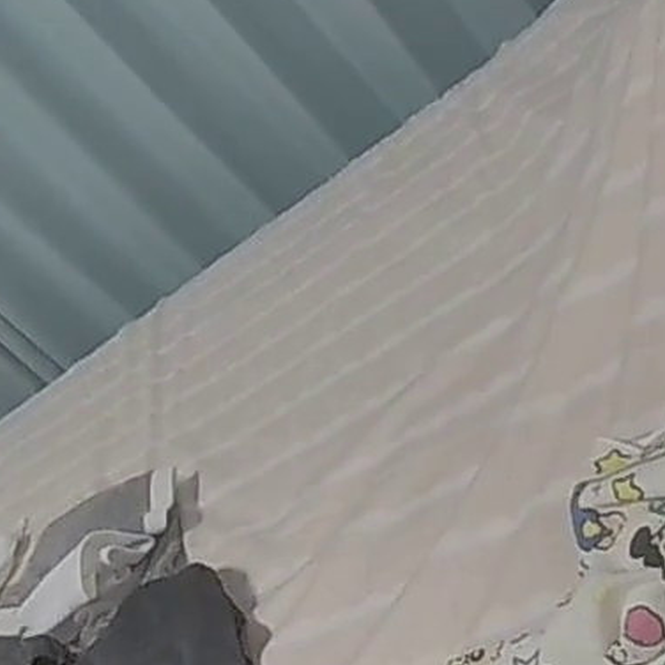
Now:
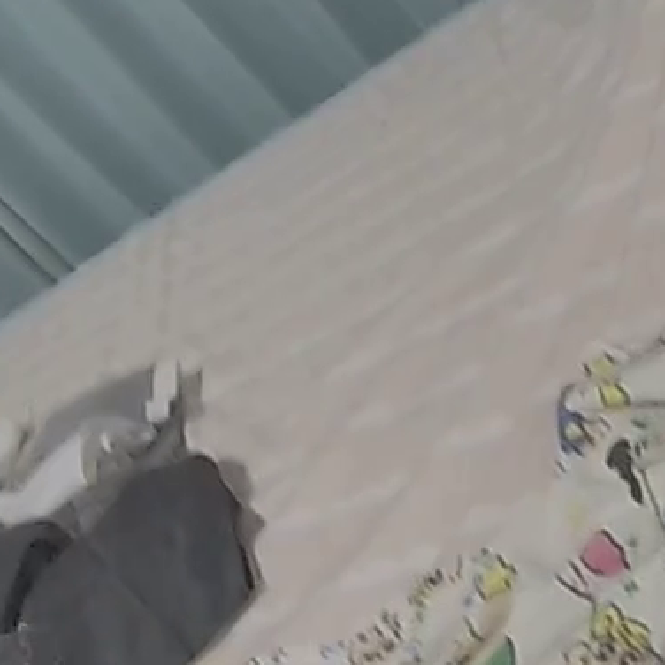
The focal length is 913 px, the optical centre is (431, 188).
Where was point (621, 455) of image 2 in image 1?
[645, 542]
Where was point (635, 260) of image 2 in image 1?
[630, 354]
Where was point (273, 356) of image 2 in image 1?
[269, 460]
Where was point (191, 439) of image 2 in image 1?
[191, 549]
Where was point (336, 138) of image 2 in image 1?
[321, 233]
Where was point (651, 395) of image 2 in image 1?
out of view
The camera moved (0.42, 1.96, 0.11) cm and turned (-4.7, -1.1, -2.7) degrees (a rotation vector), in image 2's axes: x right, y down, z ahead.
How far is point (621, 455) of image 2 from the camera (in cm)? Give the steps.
Match in image 1: (645, 542)
Lens distortion: too large to triangulate
Depth: about 47.1 cm
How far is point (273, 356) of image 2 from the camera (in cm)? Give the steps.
Match in image 1: (269, 460)
Lens distortion: too large to triangulate
Depth: about 88.7 cm
